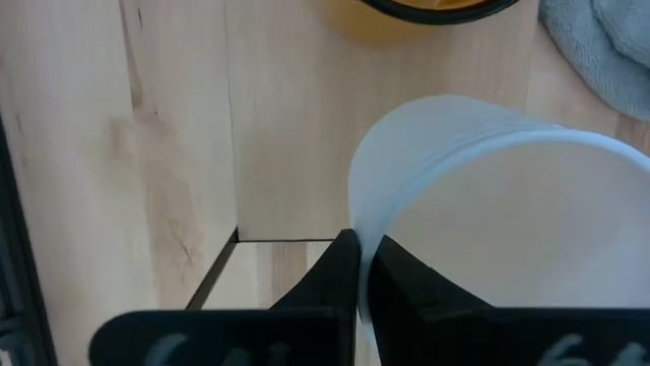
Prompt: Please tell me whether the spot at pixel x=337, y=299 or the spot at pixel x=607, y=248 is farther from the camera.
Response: The spot at pixel x=607, y=248 lies farther out.

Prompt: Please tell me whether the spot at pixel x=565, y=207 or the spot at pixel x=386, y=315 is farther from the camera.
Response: The spot at pixel x=565, y=207 lies farther out.

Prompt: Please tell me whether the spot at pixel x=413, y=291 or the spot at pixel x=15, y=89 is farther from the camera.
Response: The spot at pixel x=15, y=89 lies farther out.

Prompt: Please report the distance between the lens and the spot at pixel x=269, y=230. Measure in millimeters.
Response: 234 mm from the camera.

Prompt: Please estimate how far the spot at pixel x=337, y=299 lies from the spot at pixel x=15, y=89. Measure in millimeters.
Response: I get 304 mm.

